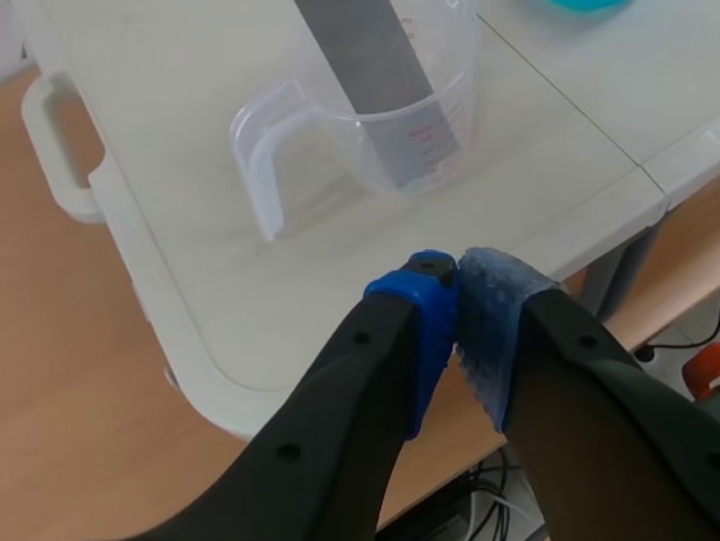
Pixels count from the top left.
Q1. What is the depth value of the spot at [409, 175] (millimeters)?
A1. Around 323 millimeters.

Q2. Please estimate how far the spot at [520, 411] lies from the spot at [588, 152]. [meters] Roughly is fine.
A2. Roughly 0.26 meters in a straight line.

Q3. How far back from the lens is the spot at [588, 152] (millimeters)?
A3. About 329 millimeters from the camera.

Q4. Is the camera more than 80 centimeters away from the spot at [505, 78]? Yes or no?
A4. No

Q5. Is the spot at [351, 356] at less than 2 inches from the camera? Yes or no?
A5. No

